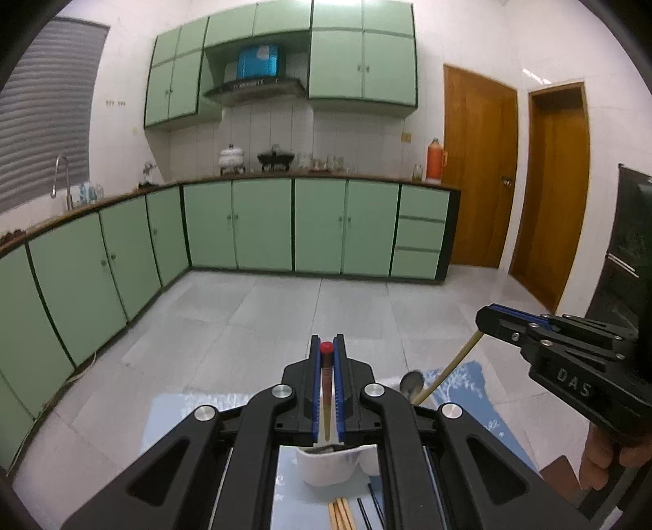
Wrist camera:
The z-distance from the camera to the metal spoon bowl at column 412, row 383 is 0.8 feet.
The distance between the lens and the white utensil holder at column 326, row 468 is 0.6 feet.
The point at column 332, row 138 is at a depth of 6.4 feet.
The range from the camera to the point at column 525, row 250 is 6.7 feet.
The camera is separated from the point at column 474, row 227 by 7.1 feet.
Out of the point at column 418, row 161 and the point at column 227, row 99, closest to the camera is the point at column 227, row 99.
In this image, the depth of the point at column 197, row 144 is roughly 6.6 feet.
